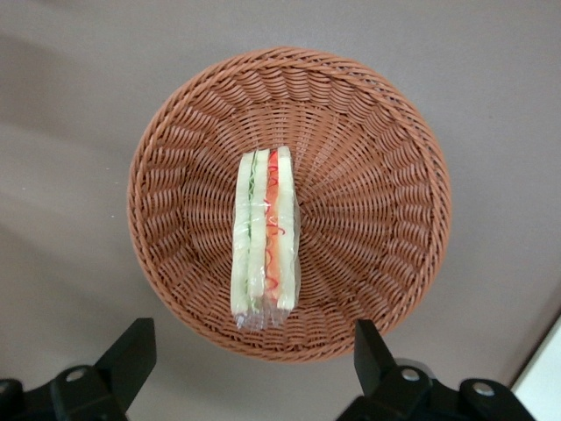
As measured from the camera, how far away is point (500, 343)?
0.38 m

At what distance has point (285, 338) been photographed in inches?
13.87

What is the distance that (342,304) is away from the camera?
1.178 feet

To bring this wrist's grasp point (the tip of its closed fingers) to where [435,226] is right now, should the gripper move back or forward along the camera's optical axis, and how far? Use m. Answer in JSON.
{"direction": "forward", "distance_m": 0.127}

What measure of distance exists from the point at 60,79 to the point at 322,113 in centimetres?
26.9

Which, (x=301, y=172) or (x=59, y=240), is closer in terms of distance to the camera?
(x=301, y=172)

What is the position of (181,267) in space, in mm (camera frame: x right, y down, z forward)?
(-105, 54, 354)

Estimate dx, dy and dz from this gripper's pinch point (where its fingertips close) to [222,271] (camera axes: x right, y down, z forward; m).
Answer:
(-0.053, 0.009, 0.204)

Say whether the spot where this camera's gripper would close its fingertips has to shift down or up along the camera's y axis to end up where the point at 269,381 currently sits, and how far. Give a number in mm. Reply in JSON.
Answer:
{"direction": "down", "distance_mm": 153}

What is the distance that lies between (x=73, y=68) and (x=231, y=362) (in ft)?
1.21

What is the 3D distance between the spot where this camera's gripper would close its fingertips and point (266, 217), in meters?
0.12

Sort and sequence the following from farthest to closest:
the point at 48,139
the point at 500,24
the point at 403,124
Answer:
the point at 48,139 → the point at 500,24 → the point at 403,124

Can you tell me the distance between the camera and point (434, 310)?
0.38m

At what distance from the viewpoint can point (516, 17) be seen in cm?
30.1

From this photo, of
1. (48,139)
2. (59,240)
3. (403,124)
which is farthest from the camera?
(59,240)

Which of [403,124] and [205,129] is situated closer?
[403,124]

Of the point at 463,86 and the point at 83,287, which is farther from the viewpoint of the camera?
the point at 83,287

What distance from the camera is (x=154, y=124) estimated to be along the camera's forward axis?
11.57 inches

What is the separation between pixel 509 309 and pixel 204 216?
34.5 centimetres

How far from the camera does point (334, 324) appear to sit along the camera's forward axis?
0.35 meters

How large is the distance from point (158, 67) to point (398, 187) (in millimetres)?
263

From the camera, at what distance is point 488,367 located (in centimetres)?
38.8

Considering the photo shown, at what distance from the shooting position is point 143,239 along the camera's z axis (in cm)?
32.2

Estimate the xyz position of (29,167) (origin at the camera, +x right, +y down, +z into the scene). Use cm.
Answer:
(-27.8, -5.3, 37.0)

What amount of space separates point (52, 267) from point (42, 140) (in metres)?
0.15

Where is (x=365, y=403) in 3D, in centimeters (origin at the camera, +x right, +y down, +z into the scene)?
(2.1, 4.7, 8.5)

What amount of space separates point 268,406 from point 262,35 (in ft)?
1.39
